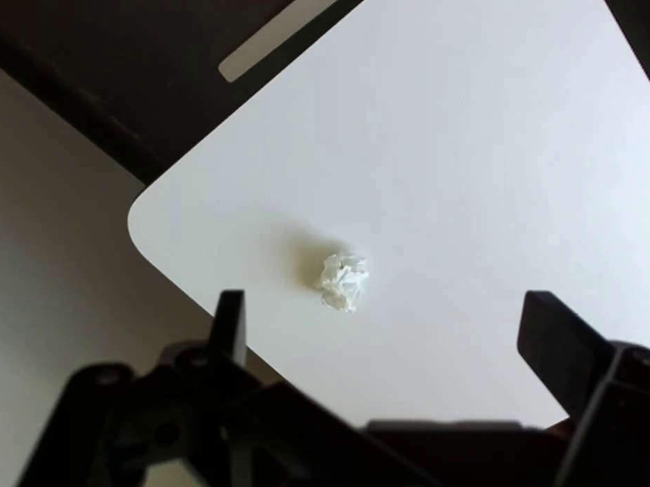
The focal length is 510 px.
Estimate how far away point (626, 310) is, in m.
0.410
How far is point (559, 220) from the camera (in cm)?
37.6
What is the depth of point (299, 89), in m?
0.334
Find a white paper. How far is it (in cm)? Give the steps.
Pixel: (344, 273)
Endpoints: (333, 306), (351, 254)
Size in the image = √((351 − 333)² + (306 − 254)²) = 55 px
True size ≈ 4.4 cm
Depth = focal length × true size ÷ size in the image = 510 × 4.4 ÷ 55 = 40.8 cm
